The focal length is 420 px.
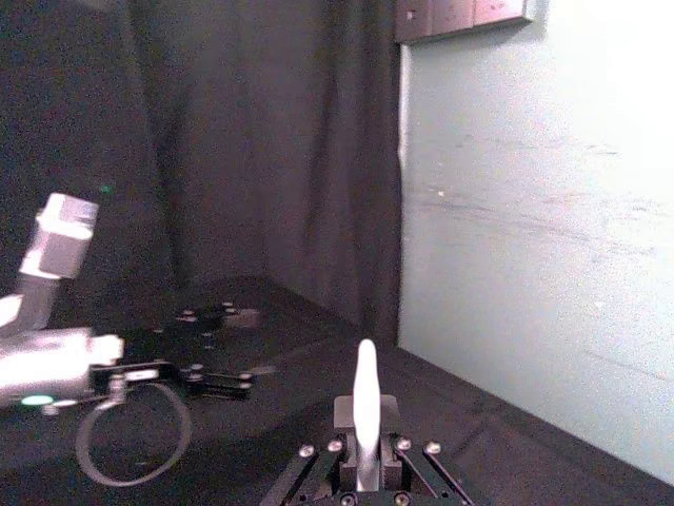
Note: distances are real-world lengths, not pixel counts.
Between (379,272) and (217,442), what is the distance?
1.955ft

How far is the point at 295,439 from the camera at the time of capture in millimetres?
431

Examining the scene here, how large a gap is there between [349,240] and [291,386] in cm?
48.5

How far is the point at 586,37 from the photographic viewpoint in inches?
24.12

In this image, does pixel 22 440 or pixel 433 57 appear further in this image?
pixel 433 57

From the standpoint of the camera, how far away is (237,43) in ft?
2.435

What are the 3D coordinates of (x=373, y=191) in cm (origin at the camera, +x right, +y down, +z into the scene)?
(8.1, -13.7, 90.9)

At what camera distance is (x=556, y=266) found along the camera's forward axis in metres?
0.713

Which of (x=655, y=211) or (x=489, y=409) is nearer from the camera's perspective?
(x=489, y=409)

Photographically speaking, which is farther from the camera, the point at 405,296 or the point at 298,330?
the point at 405,296

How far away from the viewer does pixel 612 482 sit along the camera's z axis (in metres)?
0.374

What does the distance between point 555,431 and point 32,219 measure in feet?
2.593

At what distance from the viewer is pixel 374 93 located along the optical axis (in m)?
0.848

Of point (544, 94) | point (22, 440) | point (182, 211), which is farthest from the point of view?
point (182, 211)

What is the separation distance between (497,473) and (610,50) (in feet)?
1.952

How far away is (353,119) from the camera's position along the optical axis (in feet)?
2.814

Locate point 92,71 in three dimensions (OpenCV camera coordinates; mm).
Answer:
(-382, -286, 642)

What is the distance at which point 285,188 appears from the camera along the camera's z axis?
0.871 meters

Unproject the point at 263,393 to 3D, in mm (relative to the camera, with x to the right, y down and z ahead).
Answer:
(-88, 170, 505)

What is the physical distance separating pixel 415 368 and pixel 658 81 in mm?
512

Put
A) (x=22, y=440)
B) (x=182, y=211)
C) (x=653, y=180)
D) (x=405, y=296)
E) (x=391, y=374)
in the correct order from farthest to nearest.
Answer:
(x=405, y=296), (x=182, y=211), (x=653, y=180), (x=391, y=374), (x=22, y=440)

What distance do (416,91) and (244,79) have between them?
0.350 metres

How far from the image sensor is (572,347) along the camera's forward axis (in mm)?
719
